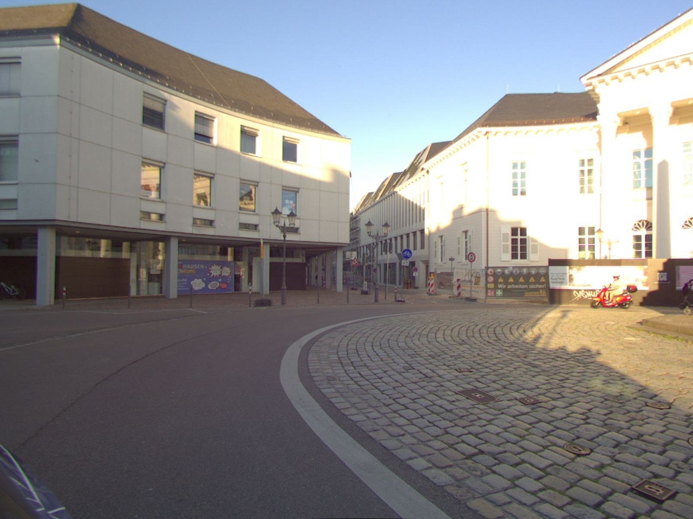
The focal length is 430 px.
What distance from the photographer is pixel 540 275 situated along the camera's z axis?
24226 millimetres

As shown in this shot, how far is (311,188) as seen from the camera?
3156cm

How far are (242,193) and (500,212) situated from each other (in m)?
20.1

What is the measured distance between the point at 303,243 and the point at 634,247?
24230mm

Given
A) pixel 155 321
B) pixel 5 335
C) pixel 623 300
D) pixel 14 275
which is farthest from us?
pixel 14 275

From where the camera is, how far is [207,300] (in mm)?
25466

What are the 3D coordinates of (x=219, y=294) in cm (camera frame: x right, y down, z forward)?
(-879, 236, 3037)

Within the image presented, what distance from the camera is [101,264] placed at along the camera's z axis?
2442cm

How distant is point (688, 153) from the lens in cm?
2881

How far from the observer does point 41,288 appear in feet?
64.9

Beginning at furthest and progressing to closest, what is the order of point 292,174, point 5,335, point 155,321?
point 292,174 > point 155,321 > point 5,335

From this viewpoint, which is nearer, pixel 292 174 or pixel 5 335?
pixel 5 335

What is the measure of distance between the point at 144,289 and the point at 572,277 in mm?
25292

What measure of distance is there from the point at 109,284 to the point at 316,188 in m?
14.6

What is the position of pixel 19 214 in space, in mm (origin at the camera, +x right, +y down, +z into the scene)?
(-14294, -1918, 19539)

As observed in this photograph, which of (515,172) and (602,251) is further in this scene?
(515,172)

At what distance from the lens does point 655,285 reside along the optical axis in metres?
22.5

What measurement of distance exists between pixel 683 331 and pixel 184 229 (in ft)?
77.2

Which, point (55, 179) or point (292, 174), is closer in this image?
point (55, 179)

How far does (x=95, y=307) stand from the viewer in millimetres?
20575

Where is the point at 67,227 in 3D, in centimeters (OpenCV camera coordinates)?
(-1253, -139, 2001)

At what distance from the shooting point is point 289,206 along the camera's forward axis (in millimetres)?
30971

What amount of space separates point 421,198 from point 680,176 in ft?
83.9
